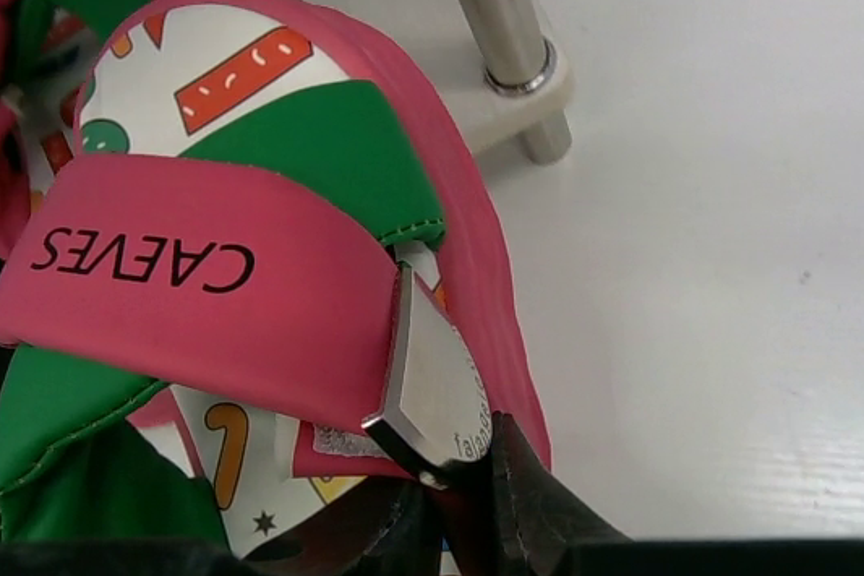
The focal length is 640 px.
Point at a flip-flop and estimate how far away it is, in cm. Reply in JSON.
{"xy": [222, 270], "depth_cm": 10.9}
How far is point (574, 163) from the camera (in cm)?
31.8
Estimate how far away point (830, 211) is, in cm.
28.0
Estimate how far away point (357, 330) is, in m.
0.110
